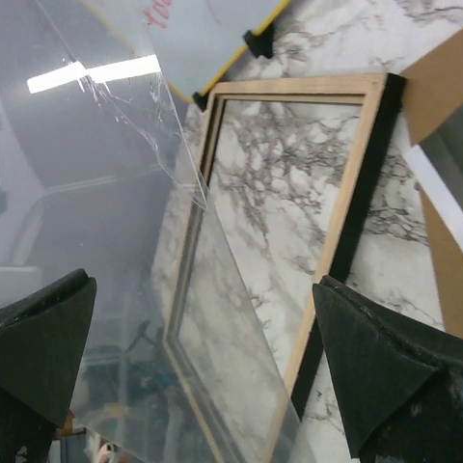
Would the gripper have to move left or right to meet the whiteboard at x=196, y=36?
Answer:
left
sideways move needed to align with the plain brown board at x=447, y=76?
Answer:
right 15.9 centimetres
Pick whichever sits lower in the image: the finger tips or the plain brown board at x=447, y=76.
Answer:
the finger tips
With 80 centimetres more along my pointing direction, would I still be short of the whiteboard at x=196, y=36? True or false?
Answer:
false
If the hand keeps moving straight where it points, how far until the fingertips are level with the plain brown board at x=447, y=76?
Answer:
about 15.7 centimetres
